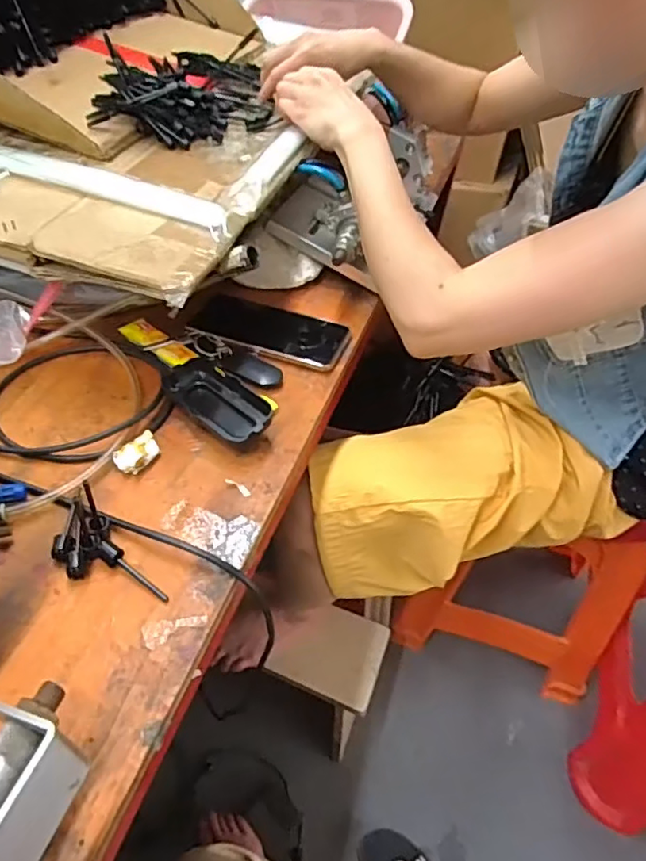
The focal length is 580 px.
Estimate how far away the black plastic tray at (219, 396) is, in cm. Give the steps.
Edge pixels: (172, 368), (262, 433)
Physical size: about 10.0 cm
Apparent size = sqrt((262 - 172)^2 + (433 - 368)^2) = 111 px
Depth = focal length * physical size / apparent size = 580 * 10.0 / 111 = 52.3 cm
